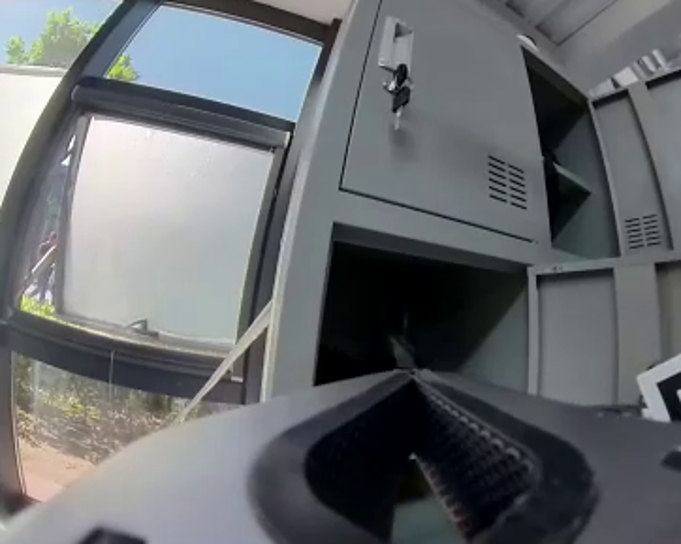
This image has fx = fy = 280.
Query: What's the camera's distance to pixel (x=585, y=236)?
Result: 444 mm
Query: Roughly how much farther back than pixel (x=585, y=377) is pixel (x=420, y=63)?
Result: 60 mm
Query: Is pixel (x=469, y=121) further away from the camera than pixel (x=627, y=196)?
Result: No
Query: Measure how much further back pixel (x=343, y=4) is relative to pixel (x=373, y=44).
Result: 669 mm
